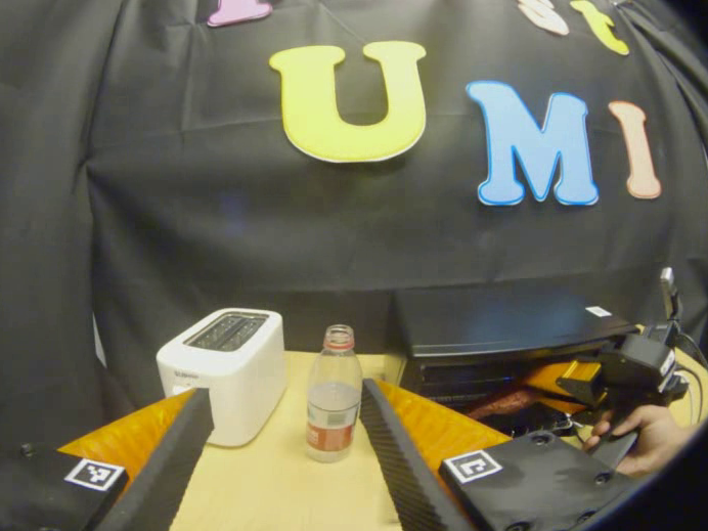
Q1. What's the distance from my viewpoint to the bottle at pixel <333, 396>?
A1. 35.0 cm.

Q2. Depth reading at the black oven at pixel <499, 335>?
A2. 37.7 cm.

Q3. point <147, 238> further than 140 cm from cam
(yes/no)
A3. No.

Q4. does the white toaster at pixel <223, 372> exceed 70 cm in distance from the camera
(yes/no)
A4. No.

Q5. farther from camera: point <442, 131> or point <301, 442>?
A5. Point <442, 131>.

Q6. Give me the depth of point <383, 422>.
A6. 11.7 cm.

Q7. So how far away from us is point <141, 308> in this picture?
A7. 68.6 cm.

